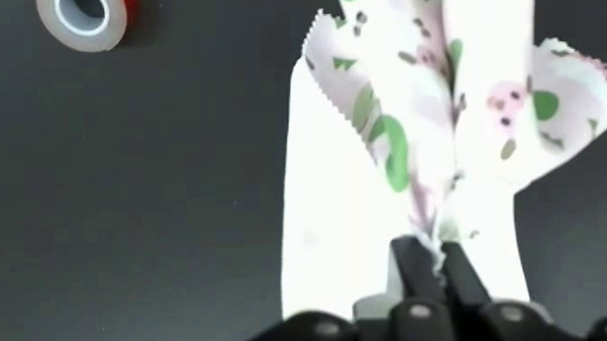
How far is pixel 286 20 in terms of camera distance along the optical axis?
0.41m

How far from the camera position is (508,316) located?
12.5cm

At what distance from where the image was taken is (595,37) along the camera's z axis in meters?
0.40

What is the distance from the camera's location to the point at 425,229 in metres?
0.14

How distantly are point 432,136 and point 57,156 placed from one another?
1.263 ft

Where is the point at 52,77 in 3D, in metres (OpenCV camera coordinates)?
(-0.162, -0.060, 0.441)

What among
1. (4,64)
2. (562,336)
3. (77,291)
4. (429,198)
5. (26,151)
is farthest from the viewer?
(77,291)

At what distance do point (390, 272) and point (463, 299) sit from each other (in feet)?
0.07

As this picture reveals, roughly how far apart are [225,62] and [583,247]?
28.6 cm

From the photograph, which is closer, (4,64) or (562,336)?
(562,336)

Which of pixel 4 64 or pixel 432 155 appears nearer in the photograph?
pixel 432 155

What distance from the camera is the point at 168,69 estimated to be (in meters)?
0.43

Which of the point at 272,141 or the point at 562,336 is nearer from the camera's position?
the point at 562,336

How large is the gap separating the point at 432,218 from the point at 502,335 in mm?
31

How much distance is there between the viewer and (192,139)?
458 mm

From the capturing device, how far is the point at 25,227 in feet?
1.67

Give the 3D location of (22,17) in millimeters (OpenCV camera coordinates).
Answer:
(-172, -93, 420)

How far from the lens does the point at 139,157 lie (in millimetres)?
468

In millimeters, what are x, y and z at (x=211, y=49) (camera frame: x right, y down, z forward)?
(-57, -75, 422)

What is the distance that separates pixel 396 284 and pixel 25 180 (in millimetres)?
402

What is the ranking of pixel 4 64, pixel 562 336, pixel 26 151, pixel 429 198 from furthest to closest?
pixel 26 151 > pixel 4 64 > pixel 429 198 > pixel 562 336

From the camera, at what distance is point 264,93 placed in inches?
17.13

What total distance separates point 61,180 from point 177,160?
0.09m
